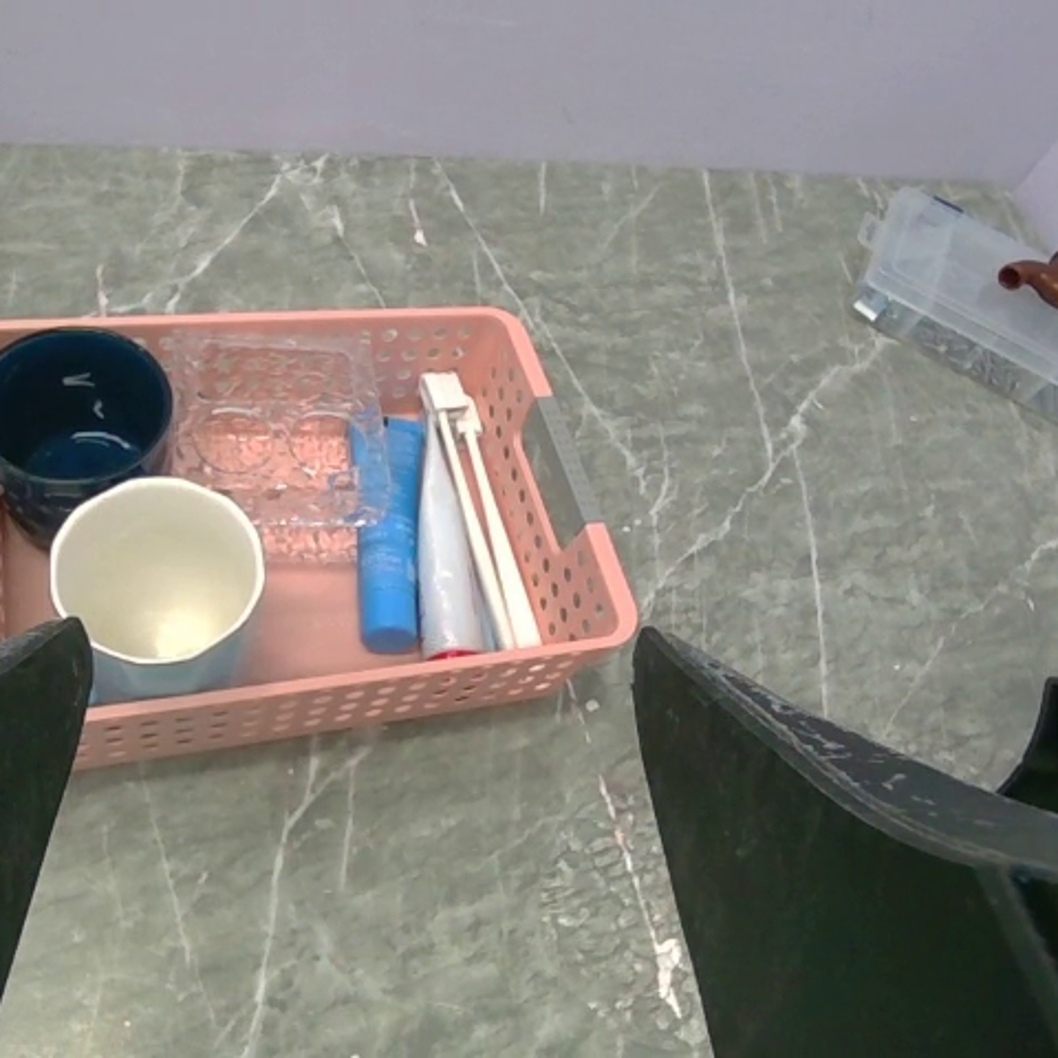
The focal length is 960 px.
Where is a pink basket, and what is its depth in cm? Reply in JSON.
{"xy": [325, 684], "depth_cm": 39.4}
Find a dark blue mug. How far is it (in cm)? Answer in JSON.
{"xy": [71, 402], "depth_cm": 47.3}
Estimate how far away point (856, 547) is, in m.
0.608
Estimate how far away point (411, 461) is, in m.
0.522
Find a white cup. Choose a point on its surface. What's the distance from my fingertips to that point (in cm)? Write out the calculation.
Where the fingertips would meet: at (357, 647), depth ≈ 14.9 cm
White cup: at (155, 556), depth ≈ 39.7 cm
Ahead = object depth − fingertip depth = 39.7 − 14.9 = 24.8 cm
Right of the fingertips ≈ -9.4 cm
Down from the fingertips ≈ -0.8 cm
Straight-line distance = √(ahead² + right² + down²) = √(24.8² + (-9.4)² + (-0.8)²) = 26.5 cm
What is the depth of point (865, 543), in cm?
61.2
